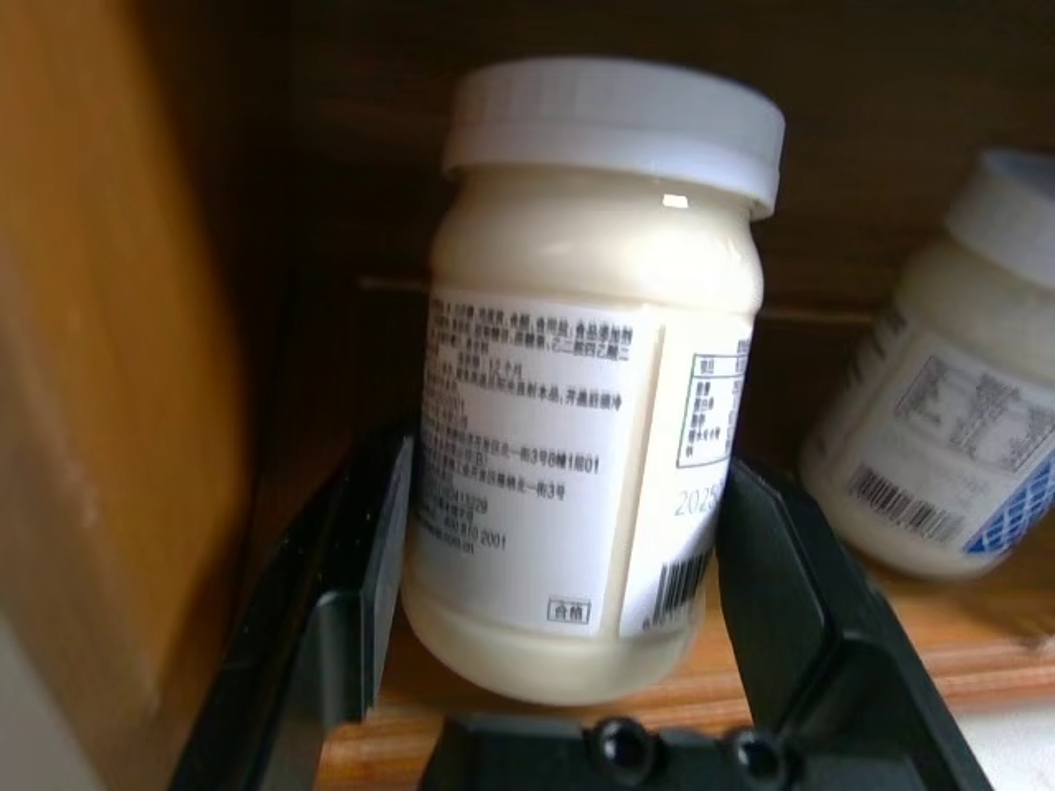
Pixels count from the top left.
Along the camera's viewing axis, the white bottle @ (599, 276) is 3.0in out.
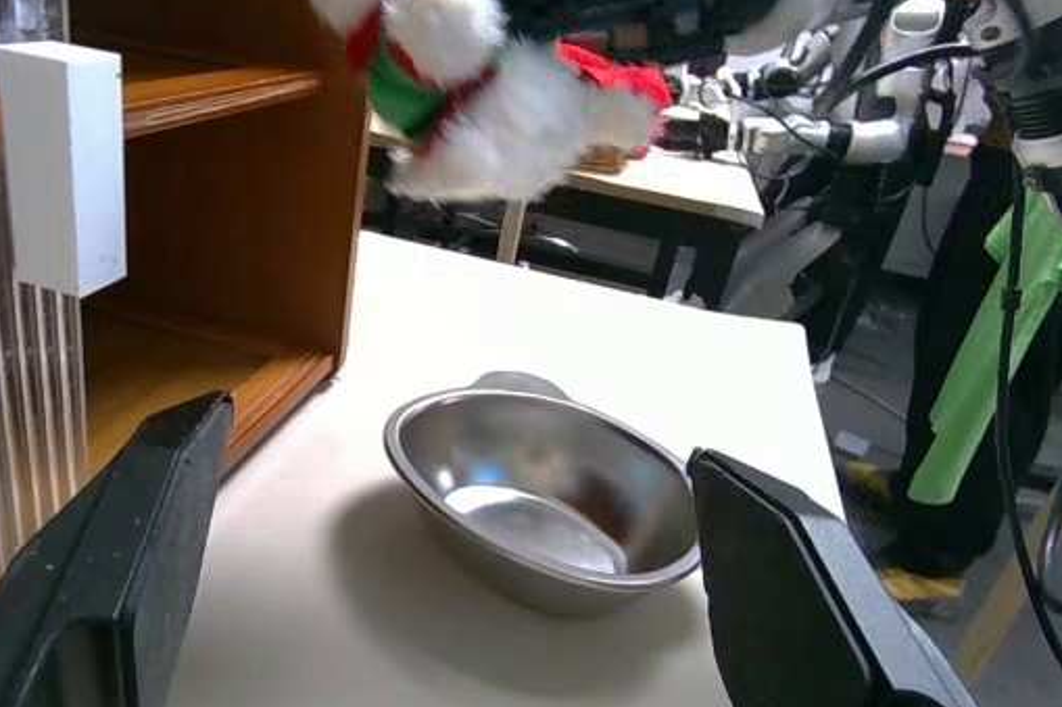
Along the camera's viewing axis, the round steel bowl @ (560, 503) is 16.4in out.
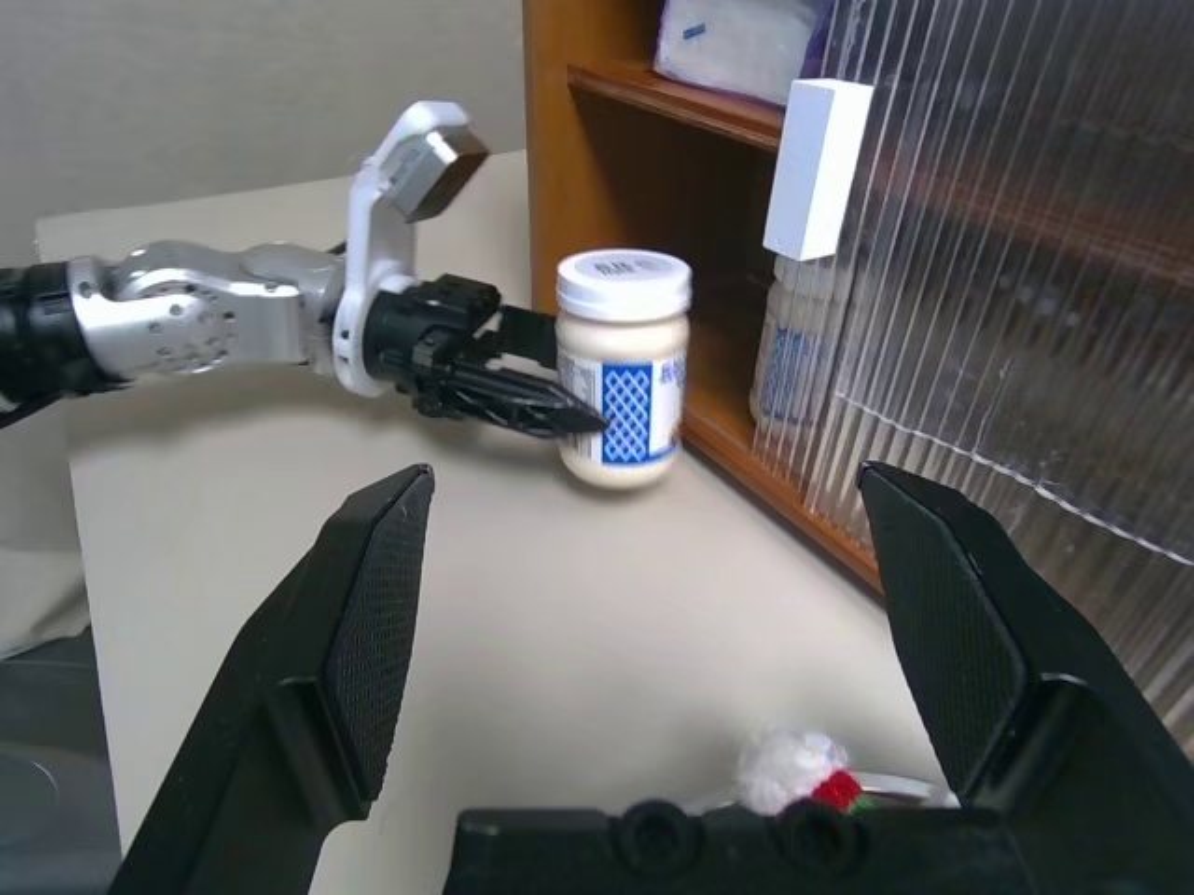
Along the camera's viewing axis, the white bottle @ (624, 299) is 11.1in out.
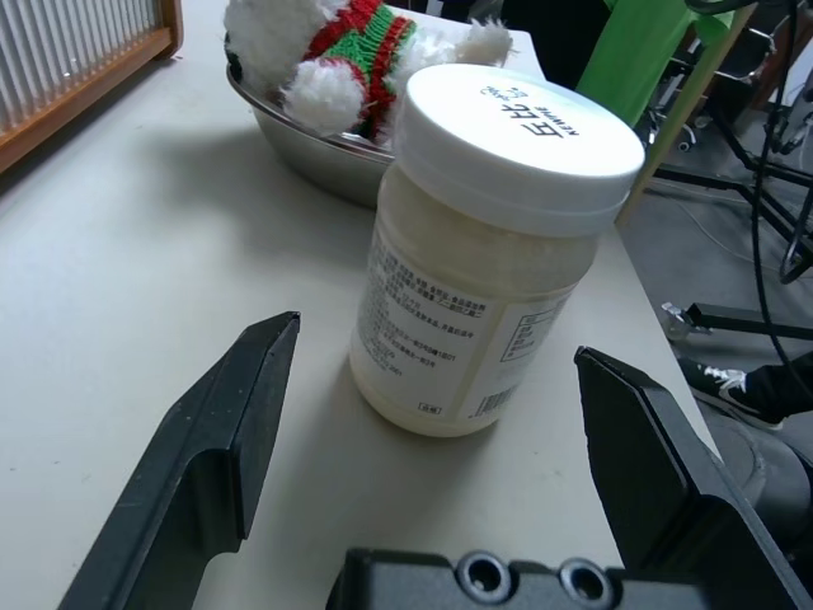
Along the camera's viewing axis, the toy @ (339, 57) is 8.4in out.
